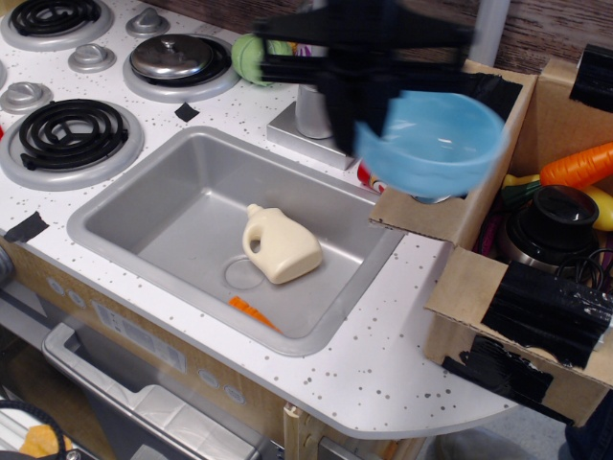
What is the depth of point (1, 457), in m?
0.261
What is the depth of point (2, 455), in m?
0.262
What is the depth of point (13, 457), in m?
0.261
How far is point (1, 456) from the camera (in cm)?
26.1
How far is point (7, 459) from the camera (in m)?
0.261
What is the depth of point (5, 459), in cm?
26.1
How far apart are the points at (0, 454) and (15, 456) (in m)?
0.007
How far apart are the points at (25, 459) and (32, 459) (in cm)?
0.3
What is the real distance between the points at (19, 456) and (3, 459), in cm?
0.7
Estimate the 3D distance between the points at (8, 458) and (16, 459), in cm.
0.4
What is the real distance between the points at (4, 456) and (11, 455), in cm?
0.3
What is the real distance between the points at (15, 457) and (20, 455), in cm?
0.2
